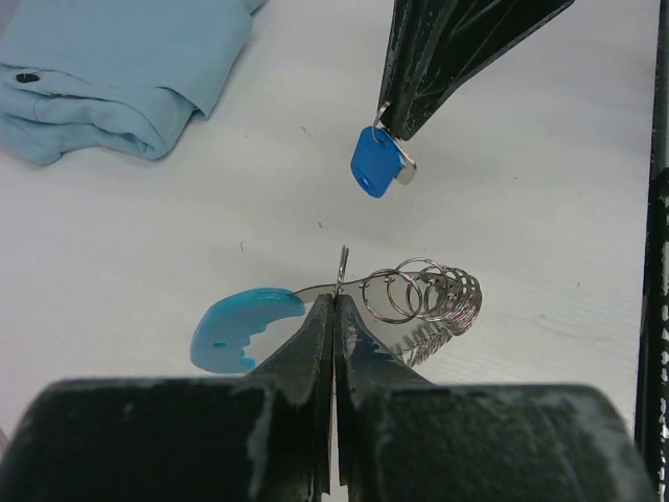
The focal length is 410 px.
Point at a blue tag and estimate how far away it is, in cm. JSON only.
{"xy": [377, 157], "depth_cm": 15.5}
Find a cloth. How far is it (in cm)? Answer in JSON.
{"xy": [112, 73], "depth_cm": 40.5}
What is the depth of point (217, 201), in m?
0.366
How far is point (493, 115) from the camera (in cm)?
38.8
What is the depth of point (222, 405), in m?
0.032
